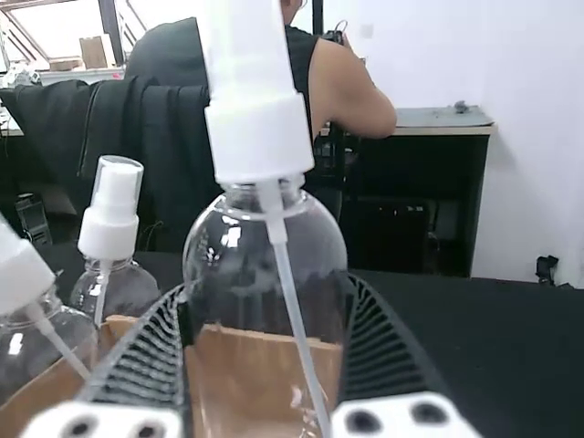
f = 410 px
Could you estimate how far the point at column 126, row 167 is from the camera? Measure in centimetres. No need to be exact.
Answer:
17 cm or so.
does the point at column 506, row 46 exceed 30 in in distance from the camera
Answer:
yes
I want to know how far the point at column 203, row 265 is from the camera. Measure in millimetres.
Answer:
Roughly 111 mm.
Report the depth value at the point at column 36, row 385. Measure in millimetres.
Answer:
It's about 144 mm away.
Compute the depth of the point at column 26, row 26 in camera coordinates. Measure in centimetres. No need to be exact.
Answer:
The depth is 250 cm.
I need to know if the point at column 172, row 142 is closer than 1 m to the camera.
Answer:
yes
